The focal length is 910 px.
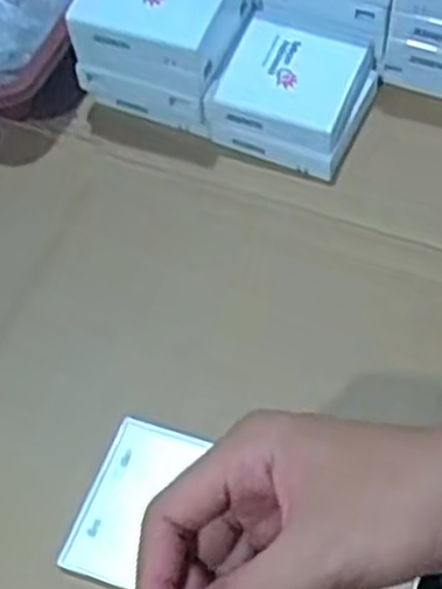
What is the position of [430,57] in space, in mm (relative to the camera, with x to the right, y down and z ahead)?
(137, -154, 589)

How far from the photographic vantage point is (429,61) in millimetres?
591

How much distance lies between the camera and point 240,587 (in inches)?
11.95

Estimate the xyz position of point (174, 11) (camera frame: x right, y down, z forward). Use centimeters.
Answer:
(-2.7, -16.8, 55.4)

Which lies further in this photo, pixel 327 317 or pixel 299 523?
pixel 327 317

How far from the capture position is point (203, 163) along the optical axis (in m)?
0.604

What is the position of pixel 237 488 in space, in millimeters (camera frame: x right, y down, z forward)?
(6, 70, 328)

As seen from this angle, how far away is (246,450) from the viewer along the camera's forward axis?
0.330 m

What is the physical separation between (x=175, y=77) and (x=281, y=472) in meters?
0.313

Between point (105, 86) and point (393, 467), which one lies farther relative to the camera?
point (105, 86)

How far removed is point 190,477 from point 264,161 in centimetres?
31.0

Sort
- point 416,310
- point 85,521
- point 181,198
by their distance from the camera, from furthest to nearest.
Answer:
point 181,198 → point 416,310 → point 85,521

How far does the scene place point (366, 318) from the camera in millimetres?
536

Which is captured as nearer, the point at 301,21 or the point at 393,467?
the point at 393,467

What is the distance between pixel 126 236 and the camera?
1.902ft

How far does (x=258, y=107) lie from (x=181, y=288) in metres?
0.122

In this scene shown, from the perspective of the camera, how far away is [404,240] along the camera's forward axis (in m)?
0.560

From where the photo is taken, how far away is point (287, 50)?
23.11 inches

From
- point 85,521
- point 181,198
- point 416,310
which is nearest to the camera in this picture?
point 85,521

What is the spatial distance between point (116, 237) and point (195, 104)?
0.317ft

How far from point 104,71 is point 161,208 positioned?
0.300ft

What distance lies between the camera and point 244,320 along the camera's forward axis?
0.560 metres

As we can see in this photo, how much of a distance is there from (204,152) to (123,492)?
0.237 m
